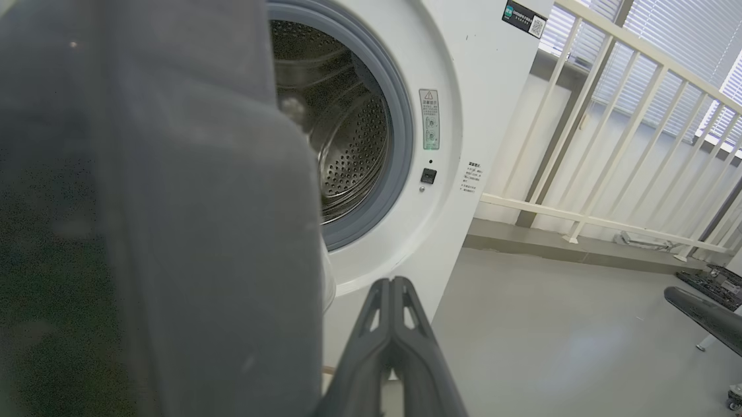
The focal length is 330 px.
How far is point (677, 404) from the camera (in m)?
0.831
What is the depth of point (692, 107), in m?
1.291
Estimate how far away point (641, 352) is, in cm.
100.0
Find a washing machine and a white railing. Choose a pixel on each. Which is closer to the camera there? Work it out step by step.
Washing machine: at (403, 71), depth ≈ 40.5 cm
White railing: at (696, 206), depth ≈ 157.1 cm
Compare the depths: 40.5 < 157.1
Answer: washing machine
